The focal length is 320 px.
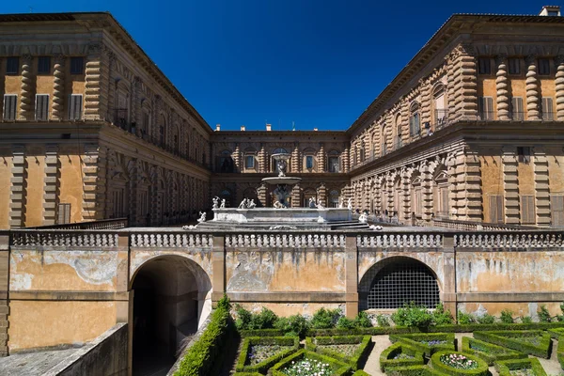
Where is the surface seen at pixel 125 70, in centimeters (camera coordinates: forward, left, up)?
(2242, 1107, 834)

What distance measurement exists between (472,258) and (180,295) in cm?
1157

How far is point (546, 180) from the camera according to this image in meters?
19.2

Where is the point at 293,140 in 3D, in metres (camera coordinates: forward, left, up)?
(48.38, -1.79, 7.24)

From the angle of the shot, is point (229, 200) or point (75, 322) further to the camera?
point (229, 200)

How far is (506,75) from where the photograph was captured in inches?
782

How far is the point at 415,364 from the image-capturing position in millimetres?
8445

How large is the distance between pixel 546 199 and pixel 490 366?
1539 cm

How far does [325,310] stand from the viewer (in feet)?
36.3

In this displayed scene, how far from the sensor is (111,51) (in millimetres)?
20266

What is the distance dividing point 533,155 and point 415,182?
8010mm

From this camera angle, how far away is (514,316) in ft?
37.0

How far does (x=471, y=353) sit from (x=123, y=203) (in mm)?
20988

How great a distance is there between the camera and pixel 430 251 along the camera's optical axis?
37.6ft

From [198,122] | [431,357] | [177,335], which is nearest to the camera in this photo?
[431,357]

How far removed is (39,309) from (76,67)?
14834 mm

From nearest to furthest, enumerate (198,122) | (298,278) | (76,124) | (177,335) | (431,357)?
(431,357) < (298,278) < (177,335) < (76,124) < (198,122)

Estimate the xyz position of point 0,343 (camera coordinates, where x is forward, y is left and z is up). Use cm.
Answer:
(1193, 1059, -585)

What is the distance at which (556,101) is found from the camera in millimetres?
19969

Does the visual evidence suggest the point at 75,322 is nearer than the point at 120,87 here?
Yes

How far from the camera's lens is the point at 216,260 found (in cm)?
1141

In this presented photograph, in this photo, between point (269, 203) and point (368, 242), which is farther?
point (269, 203)

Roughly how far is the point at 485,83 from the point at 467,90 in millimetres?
1613
